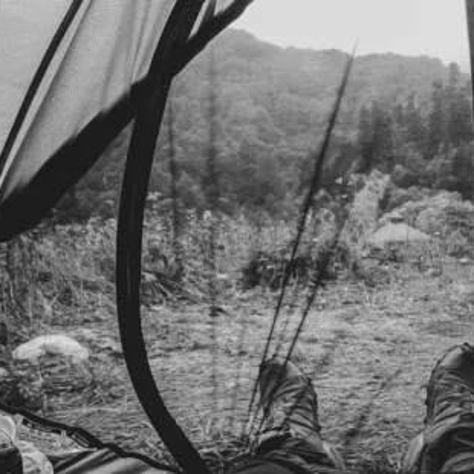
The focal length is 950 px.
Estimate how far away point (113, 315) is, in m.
4.521
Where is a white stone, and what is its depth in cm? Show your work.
Location: (52, 349)
Endpoints: (14, 349), (86, 349)
Span in pixels = 86 - 14 = 72 px
Actual span: about 35.0 cm
Distance from the camera = focal length * actual span / span in pixels = 950 * 35.0 / 72 = 461.8 cm
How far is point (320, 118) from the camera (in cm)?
415.6
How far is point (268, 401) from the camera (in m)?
4.535
